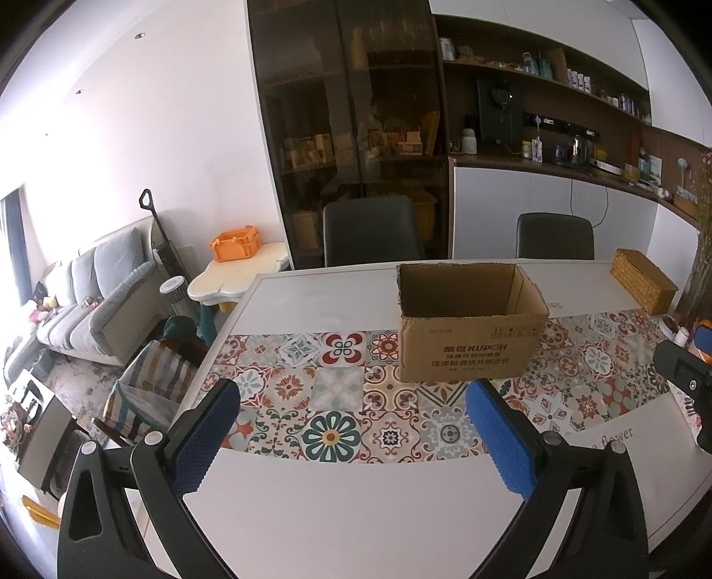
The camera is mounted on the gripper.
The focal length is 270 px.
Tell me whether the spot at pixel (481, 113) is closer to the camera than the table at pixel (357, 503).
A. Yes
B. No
B.

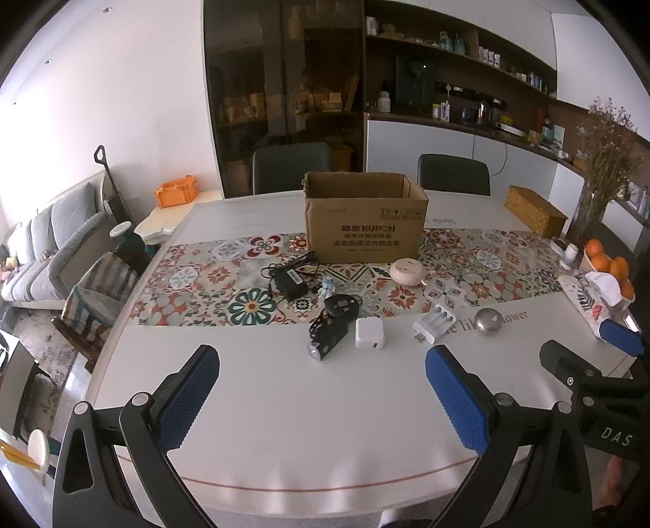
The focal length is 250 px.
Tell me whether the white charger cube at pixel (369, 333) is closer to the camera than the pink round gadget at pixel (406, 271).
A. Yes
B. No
A.

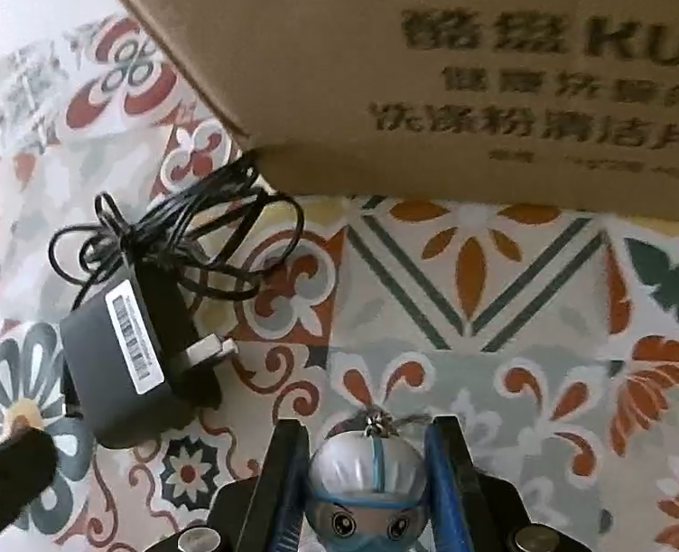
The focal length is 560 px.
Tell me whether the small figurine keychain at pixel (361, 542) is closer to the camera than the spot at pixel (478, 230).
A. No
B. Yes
B.

